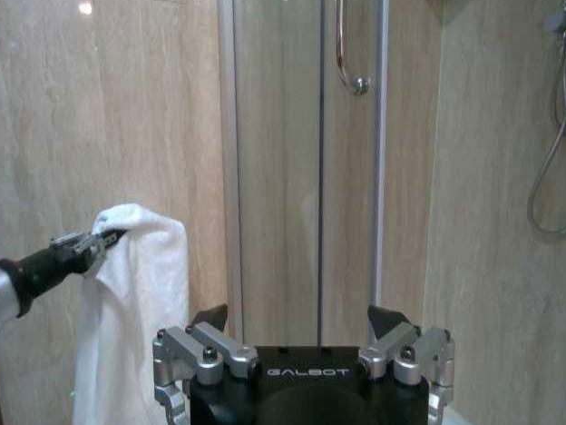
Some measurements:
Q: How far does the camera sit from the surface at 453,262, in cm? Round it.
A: around 111 cm
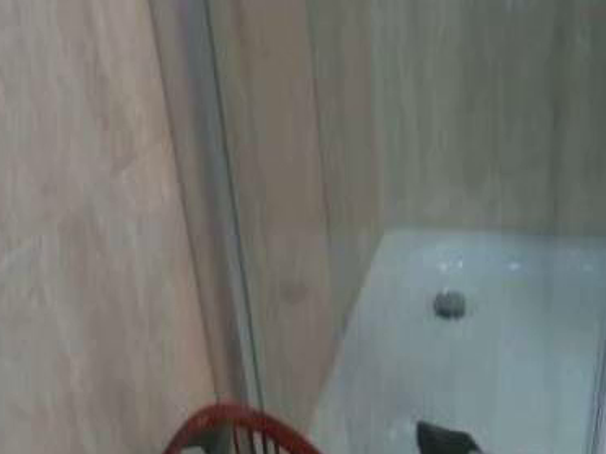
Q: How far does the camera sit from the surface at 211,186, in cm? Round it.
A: around 49 cm
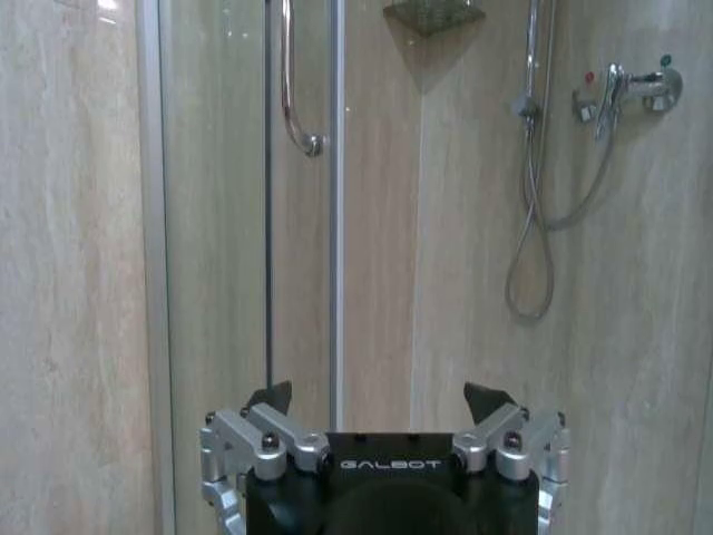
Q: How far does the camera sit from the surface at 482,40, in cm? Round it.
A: around 109 cm
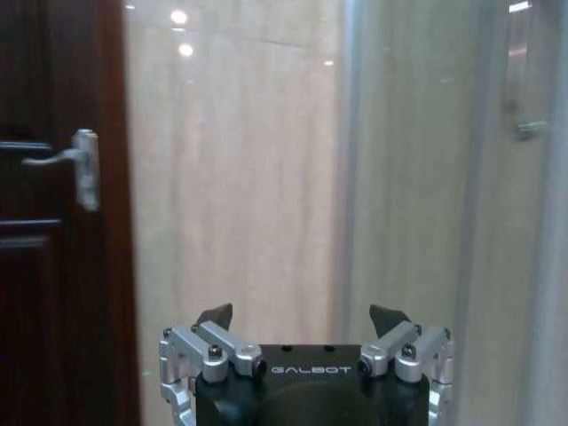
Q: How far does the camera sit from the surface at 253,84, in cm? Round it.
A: around 67 cm
